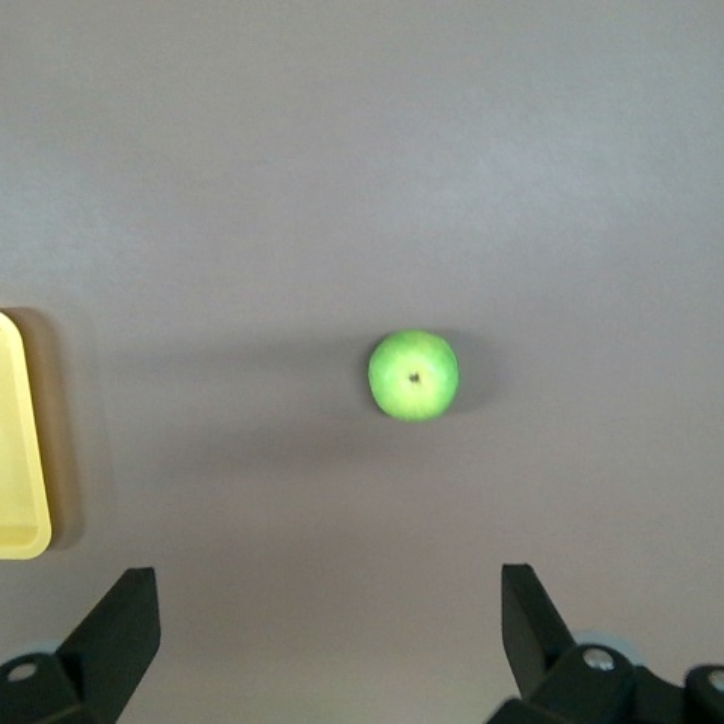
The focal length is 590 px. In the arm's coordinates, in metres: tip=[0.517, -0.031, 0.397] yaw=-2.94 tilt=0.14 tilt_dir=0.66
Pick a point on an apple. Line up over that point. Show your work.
Apple: pixel (414, 365)
Spot straight below the gripper: (401, 366)
Gap right in the image ≈ 0.010 m
Gap up in the image ≈ 0.001 m
Image right, in the arm's axes = (cos(yaw), sin(yaw)) = (cos(-2.94), sin(-2.94)) = (-0.980, -0.200)
Image up, in the arm's axes = (-sin(yaw), cos(yaw)) = (0.200, -0.980)
Move = gap right × image right + gap up × image up = 0.010 × (-0.980, -0.200) + 0.001 × (0.200, -0.980) = (-0.010, -0.003) m
Target = tip + move = (0.517, -0.031) + (-0.010, -0.003) = (0.507, -0.034) m
Length of the move = √((-0.010)² + (-0.003)²) = 0.010 m
Already lined up (within 0.02 m)? 0.010 < 0.02, so yes
